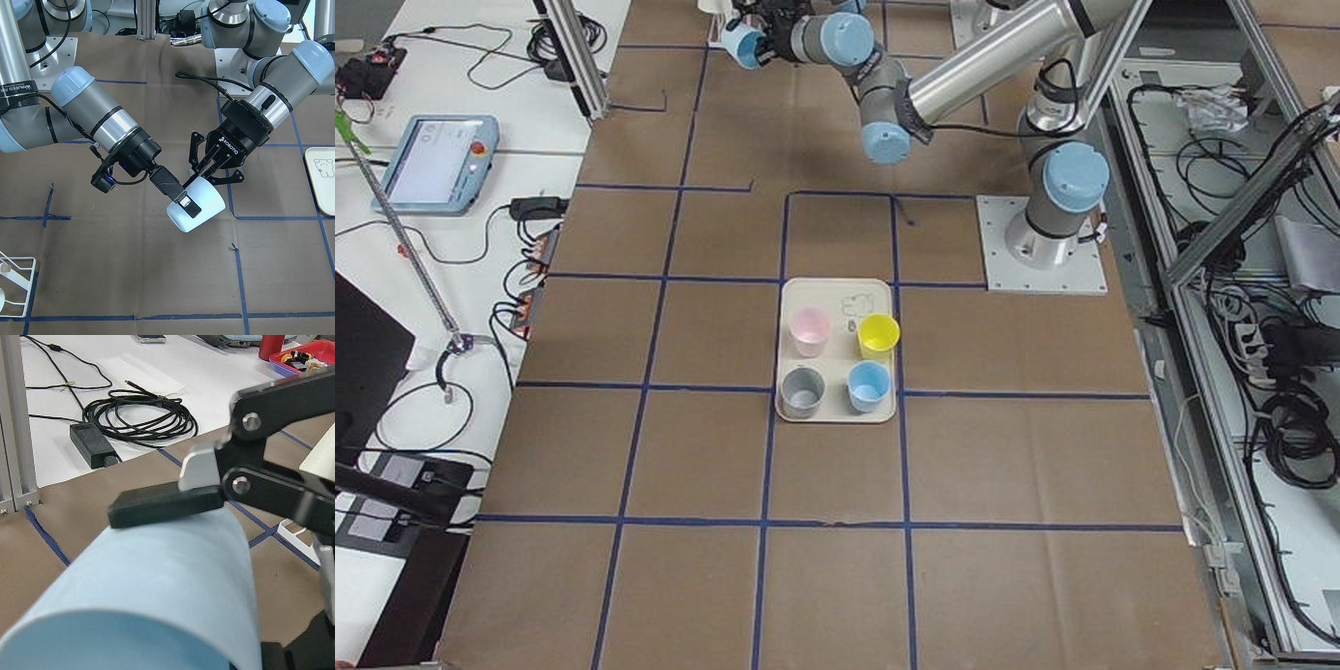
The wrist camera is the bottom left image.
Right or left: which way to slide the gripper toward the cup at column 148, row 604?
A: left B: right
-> A
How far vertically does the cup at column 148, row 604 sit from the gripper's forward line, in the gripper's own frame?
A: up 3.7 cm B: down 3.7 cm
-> A
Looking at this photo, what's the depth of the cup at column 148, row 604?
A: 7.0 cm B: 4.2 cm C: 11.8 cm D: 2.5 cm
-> C
